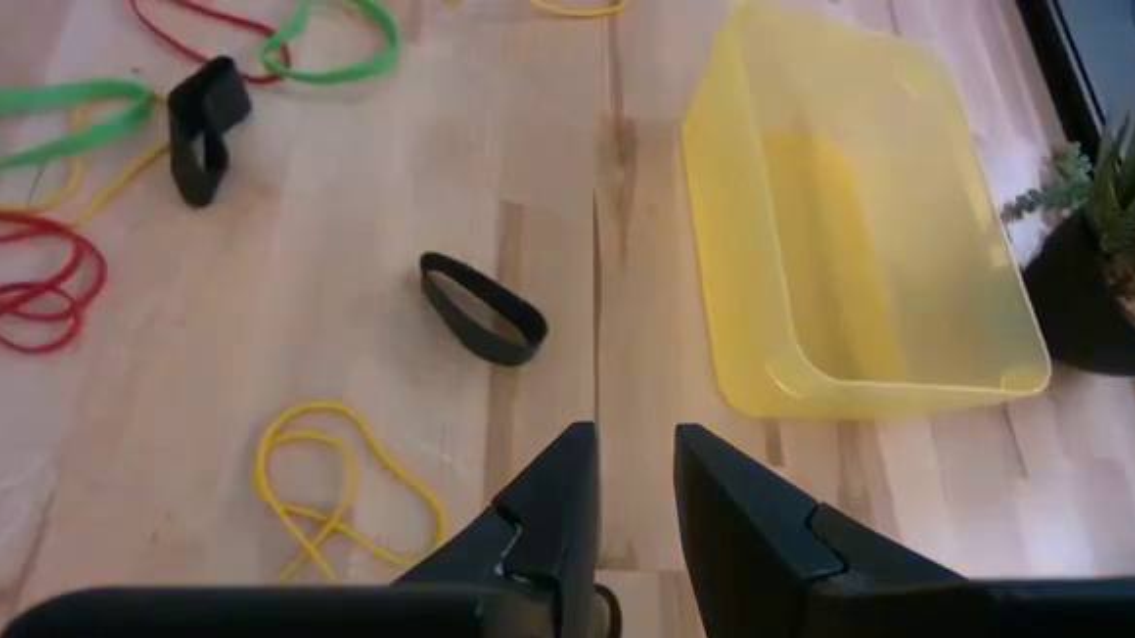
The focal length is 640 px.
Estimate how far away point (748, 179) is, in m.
0.257
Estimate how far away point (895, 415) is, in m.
0.285
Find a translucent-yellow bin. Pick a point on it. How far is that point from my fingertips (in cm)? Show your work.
Where the fingertips would meet: pixel (652, 457), depth ≈ 10.9 cm
Translucent-yellow bin: pixel (869, 312), depth ≈ 32.5 cm
Ahead = object depth − fingertip depth = 32.5 − 10.9 = 21.6 cm
Right of the fingertips ≈ 13.3 cm
Down from the fingertips ≈ -3.7 cm
Total distance = √(ahead² + right² + down²) = √(21.6² + 13.3² + (-3.7)²) = 25.6 cm
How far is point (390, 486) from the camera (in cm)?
22.5
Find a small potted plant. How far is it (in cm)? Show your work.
Position in the image: (1122, 276)
Edge pixels: (1113, 130), (1113, 374)
Size in the image = 374 − 130 = 244 px
Real size ≈ 12.4 cm
Distance from the camera = focal length × real size ÷ size in the image = 640 × 12.4 ÷ 244 = 32.5 cm
